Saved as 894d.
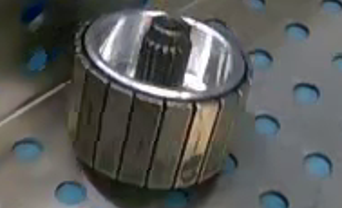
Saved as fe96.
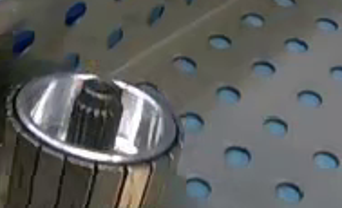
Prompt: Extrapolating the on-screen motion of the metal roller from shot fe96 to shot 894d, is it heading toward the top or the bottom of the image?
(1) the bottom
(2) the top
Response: 2

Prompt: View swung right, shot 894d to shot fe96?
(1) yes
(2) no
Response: 1

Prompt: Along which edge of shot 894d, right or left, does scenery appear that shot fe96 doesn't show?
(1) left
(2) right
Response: 1

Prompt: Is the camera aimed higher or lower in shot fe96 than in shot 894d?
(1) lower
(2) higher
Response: 2

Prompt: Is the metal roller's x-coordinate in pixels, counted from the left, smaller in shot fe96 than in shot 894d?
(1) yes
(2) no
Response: 1

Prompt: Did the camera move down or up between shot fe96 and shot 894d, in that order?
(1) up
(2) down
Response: 2

